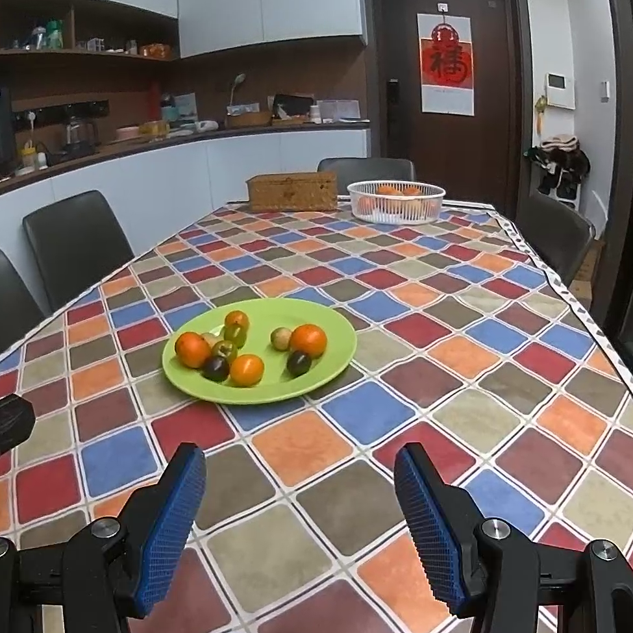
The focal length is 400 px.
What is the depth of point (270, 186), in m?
1.070
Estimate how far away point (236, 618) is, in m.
0.204
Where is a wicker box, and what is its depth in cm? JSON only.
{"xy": [274, 192], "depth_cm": 107.7}
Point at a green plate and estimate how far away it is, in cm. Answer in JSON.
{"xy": [267, 315], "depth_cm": 52.3}
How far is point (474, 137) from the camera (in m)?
2.068
